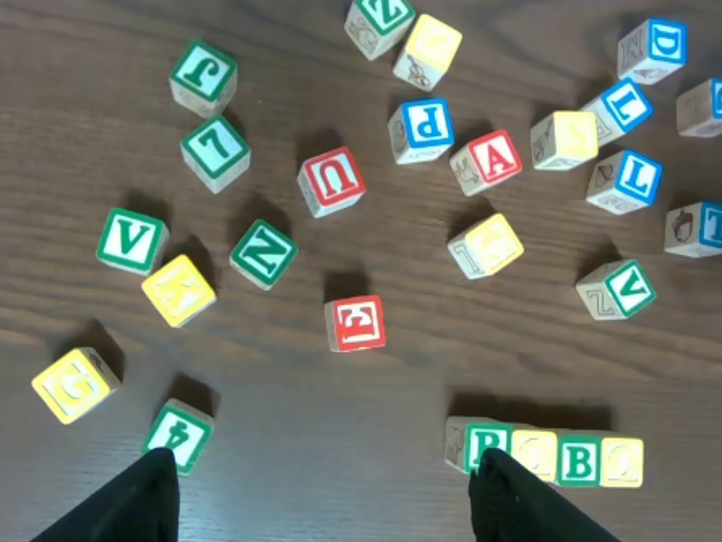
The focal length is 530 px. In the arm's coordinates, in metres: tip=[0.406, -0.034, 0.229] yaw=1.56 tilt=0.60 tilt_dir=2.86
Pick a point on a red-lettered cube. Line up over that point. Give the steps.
Red-lettered cube: pixel (330, 179)
Where the gripper would land: (250, 390)
Error right in the image ≈ 0.042 m
Error up in the image ≈ 0.126 m
Image right, in the arm's axes = (cos(yaw), sin(yaw)) = (cos(1.56), sin(1.56)) = (0.011, 1.000)
Image up, in the arm's axes = (-sin(yaw), cos(yaw)) = (-1.000, 0.011)
Move = error right × image right + error up × image up = 0.042 × (0.011, 1.000) + 0.126 × (-1.000, 0.011) = (-0.126, 0.043) m
Target = tip + move = (0.406, -0.034) + (-0.126, 0.043) = (0.280, 0.009) m
Length of the move = √((-0.126)² + 0.043²) = 0.133 m
Lined up to begin with (within 0.02 m)? 0.133 ≥ 0.02, so no
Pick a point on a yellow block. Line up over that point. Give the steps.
Yellow block: pixel (179, 291)
Where the gripper would land: (250, 390)
Error right in the image ≈ -0.043 m
Error up in the image ≈ 0.057 m
Image right, in the arm's axes = (cos(yaw), sin(yaw)) = (cos(1.56), sin(1.56)) = (0.011, 1.000)
Image up, in the arm's axes = (-sin(yaw), cos(yaw)) = (-1.000, 0.011)
Move = error right × image right + error up × image up = -0.043 × (0.011, 1.000) + 0.057 × (-1.000, 0.011) = (-0.057, -0.042) m
Target = tip + move = (0.406, -0.034) + (-0.057, -0.042) = (0.349, -0.076) m
Length of the move = √((-0.057)² + (-0.042)²) = 0.071 m
Lined up to begin with (within 0.02 m)? 0.071 ≥ 0.02, so no
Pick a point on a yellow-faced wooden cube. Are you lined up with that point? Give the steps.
Yellow-faced wooden cube: pixel (78, 382)
Where the gripper would land: (250, 390)
Error right in the image ≈ -0.094 m
Error up in the image ≈ 0.006 m
Image right, in the arm's axes = (cos(yaw), sin(yaw)) = (cos(1.56), sin(1.56)) = (0.011, 1.000)
Image up, in the arm's axes = (-sin(yaw), cos(yaw)) = (-1.000, 0.011)
Move = error right × image right + error up × image up = -0.094 × (0.011, 1.000) + 0.006 × (-1.000, 0.011) = (-0.007, -0.094) m
Target = tip + move = (0.406, -0.034) + (-0.007, -0.094) = (0.399, -0.128) m
Length of the move = √((-0.007)² + (-0.094)²) = 0.094 m
Lined up (within 0.02 m)? 0.094 ≥ 0.02, so no
